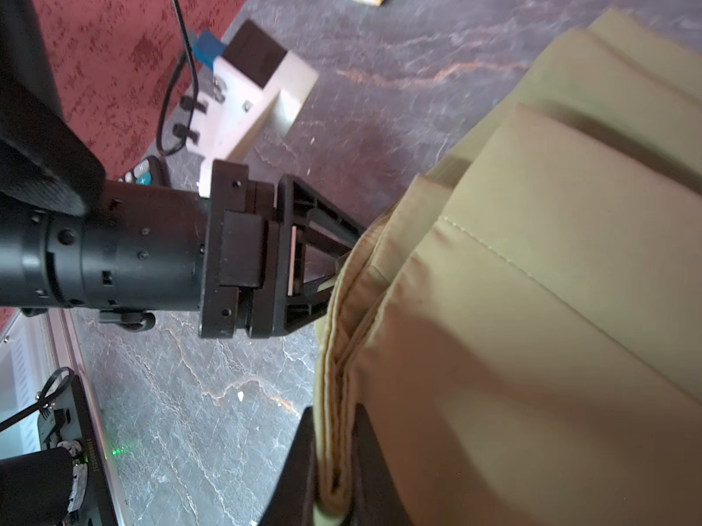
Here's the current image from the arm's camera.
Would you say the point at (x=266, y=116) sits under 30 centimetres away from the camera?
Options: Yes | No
Yes
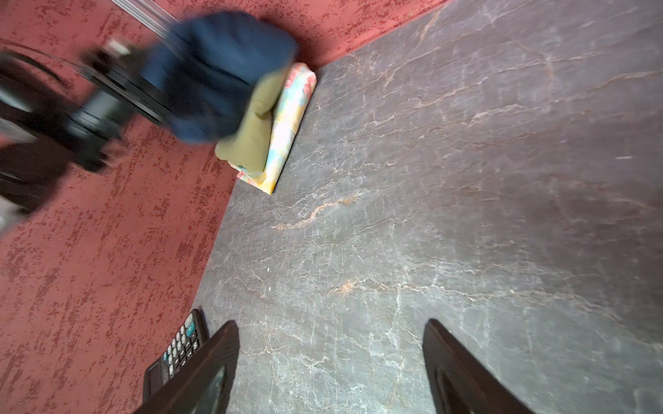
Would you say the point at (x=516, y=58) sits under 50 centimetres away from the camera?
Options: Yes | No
Yes
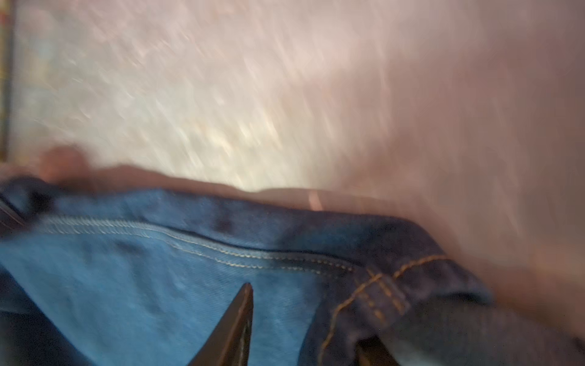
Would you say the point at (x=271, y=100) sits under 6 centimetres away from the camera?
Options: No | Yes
No
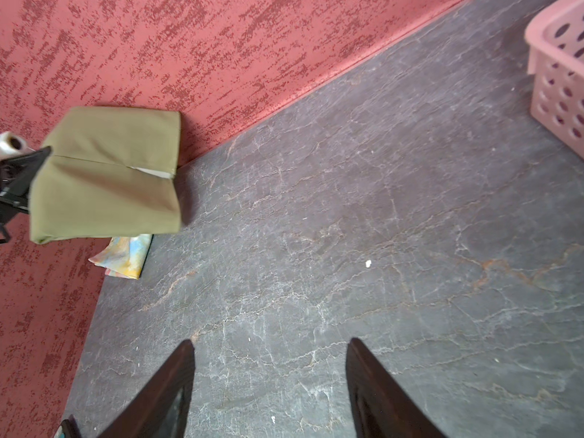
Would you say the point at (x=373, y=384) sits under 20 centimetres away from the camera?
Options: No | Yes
Yes
